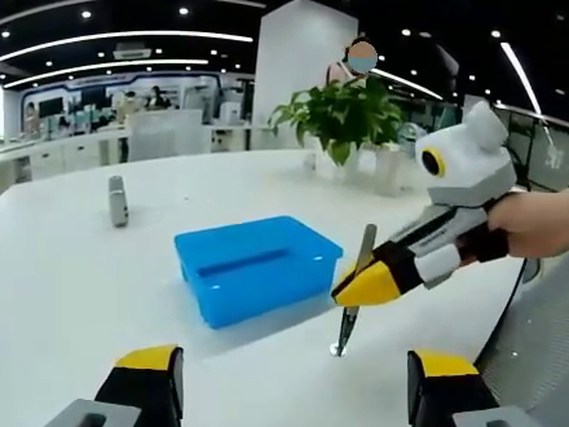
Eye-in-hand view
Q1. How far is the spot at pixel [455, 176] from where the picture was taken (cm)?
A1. Around 17.9 cm.

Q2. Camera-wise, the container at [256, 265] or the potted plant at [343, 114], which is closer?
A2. The container is the nearer one.

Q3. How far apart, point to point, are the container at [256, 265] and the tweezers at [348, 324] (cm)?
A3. Approximately 17.0 cm.

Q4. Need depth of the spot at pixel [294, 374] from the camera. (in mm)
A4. About 203 mm from the camera.

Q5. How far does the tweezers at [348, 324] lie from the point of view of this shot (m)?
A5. The tweezers at [348, 324] sits about 0.210 m away.

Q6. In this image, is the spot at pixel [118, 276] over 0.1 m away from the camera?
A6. Yep

